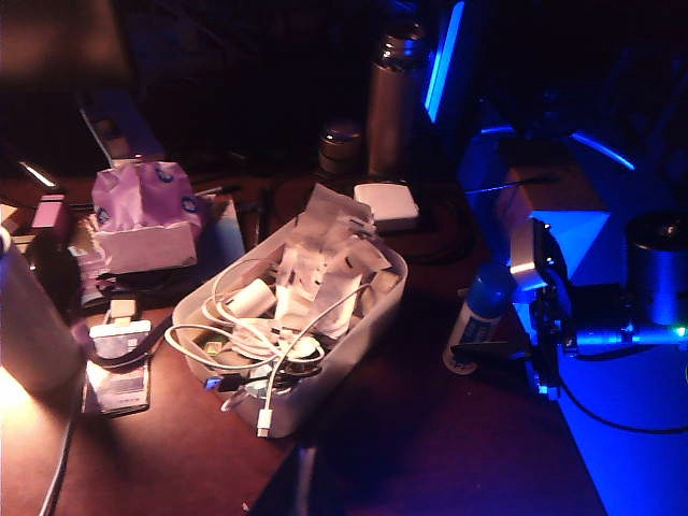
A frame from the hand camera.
So how far away from us is the glue @ (475, 320) in this picture, in centimeters? -> roughly 46.7 centimeters
Estimate the real-world distance between the point at (176, 386) and the point at (62, 407). Answer in centimeters. -> roughly 10.9 centimeters
Tell me how far into the scene the box @ (355, 324) sits, measured from the camera. Answer in centimeters. -> roughly 49.5 centimeters
How much distance lies between the glue @ (475, 320) and the box @ (355, 324), point to point, in centimeters? -> roughly 11.9 centimeters
Need to know the nearer one: the point at (208, 496) or the point at (176, 386). -> the point at (208, 496)
Tell me the distance from the viewpoint to the point at (194, 253). Answer in centimeters. -> roughly 58.4 centimeters
